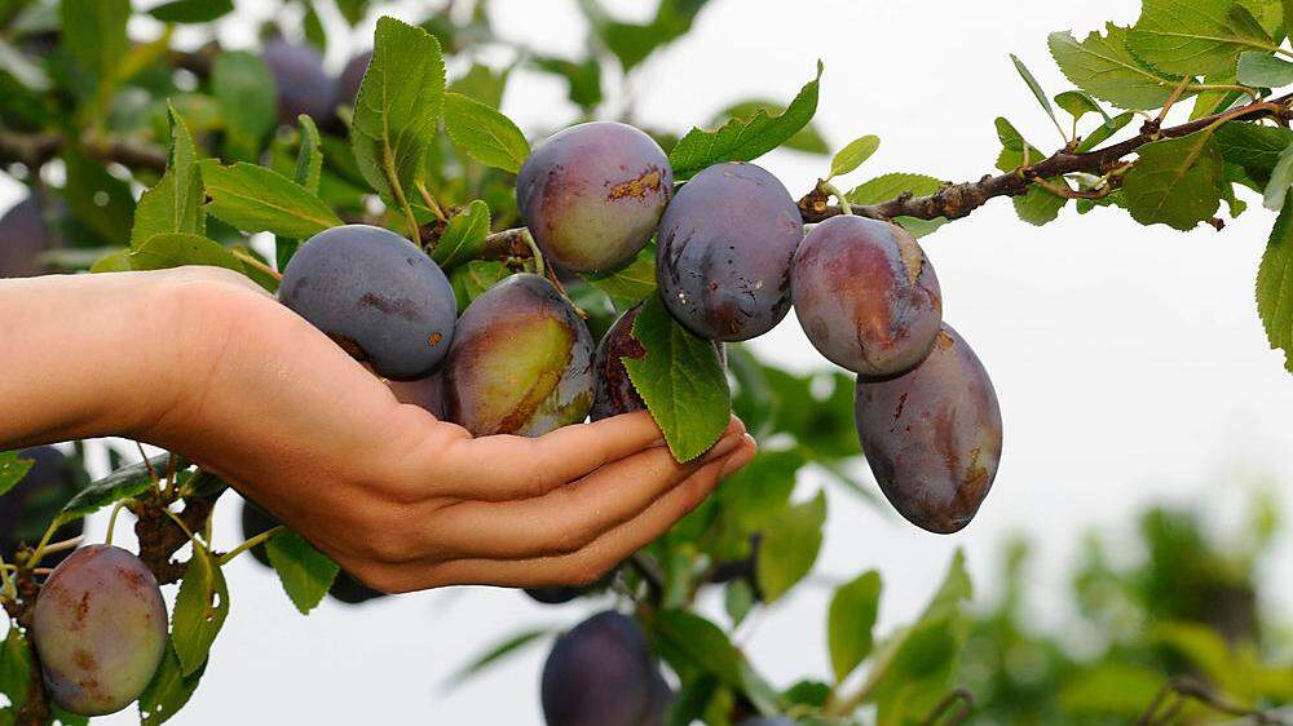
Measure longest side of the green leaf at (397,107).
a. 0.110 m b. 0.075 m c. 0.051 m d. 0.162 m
c.

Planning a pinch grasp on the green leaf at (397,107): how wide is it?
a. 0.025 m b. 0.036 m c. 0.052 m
a.

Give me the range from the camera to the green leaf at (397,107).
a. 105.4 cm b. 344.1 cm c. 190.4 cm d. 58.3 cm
d.

